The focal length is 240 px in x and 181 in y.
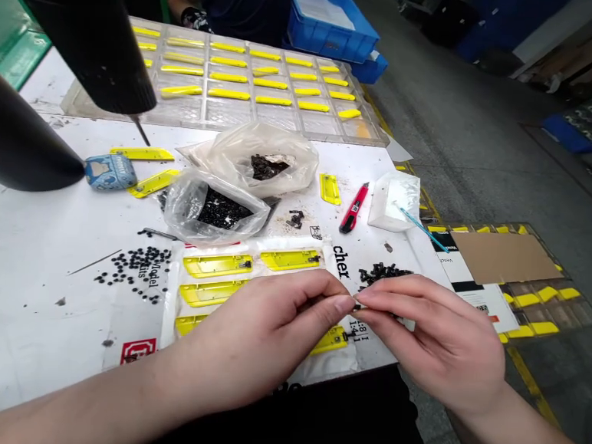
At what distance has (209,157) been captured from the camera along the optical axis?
0.319m

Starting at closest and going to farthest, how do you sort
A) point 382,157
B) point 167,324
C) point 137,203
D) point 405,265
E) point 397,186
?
1. point 167,324
2. point 137,203
3. point 405,265
4. point 397,186
5. point 382,157

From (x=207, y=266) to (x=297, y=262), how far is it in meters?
0.112

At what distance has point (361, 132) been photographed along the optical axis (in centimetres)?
52.3

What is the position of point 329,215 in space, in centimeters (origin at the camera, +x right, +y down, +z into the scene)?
(5.3, -1.5, 37.6)

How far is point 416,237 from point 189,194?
358 millimetres

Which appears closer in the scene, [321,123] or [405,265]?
[405,265]

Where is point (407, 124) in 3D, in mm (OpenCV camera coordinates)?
(923, -1069, 1901)

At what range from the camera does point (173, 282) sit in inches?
11.02

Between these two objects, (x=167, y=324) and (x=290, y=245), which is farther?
(x=290, y=245)

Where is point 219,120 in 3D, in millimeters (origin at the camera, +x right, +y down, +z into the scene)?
(-134, -239, 416)

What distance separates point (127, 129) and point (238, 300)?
1.257ft

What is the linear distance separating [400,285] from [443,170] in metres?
1.960

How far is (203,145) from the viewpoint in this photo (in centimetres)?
35.1

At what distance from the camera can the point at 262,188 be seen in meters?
0.328

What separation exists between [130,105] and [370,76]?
1.789m

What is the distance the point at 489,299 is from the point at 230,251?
27.14 inches

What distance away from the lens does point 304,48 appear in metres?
1.124

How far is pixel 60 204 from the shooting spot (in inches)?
11.46

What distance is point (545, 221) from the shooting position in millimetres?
1906

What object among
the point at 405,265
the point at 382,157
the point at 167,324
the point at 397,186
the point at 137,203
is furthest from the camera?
the point at 382,157

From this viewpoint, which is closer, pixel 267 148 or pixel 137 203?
pixel 137 203

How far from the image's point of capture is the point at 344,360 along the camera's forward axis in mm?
286
